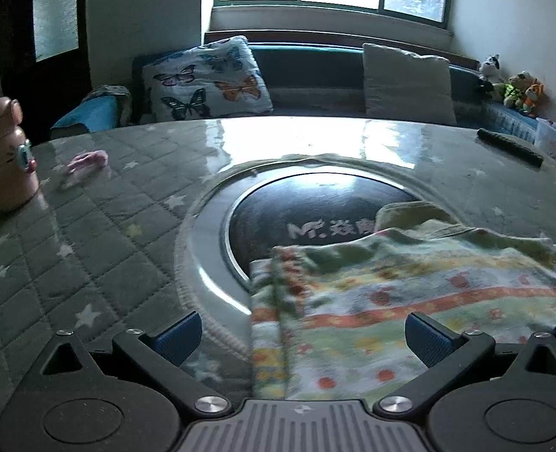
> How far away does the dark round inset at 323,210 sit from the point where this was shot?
~32.2 cm
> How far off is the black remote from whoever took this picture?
~51.6 cm
